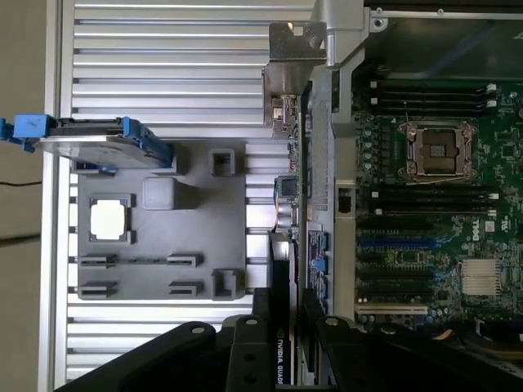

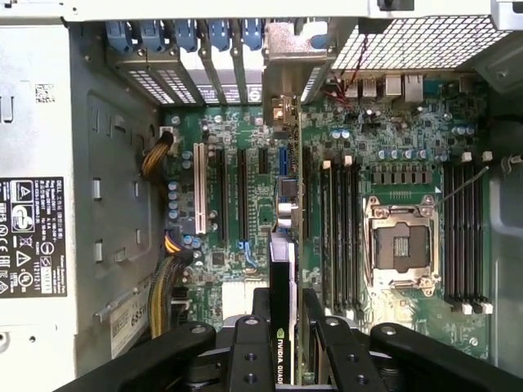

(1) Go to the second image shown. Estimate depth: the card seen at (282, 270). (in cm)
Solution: Somewhere near 14.5 cm.
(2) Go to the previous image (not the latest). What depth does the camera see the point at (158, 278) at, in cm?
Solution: It's 41.6 cm away.
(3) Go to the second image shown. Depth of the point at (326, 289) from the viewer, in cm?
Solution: It's about 32.0 cm away.
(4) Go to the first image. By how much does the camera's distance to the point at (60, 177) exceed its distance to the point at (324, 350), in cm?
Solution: I'd say 32.6 cm.
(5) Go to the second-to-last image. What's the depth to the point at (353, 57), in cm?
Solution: 27.2 cm.
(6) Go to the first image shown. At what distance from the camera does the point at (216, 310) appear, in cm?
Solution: Its depth is about 42.2 cm.
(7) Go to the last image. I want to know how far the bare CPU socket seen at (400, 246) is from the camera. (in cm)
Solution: Close to 32.0 cm.
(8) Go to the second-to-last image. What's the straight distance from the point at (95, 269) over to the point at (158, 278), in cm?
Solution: roughly 8.3 cm
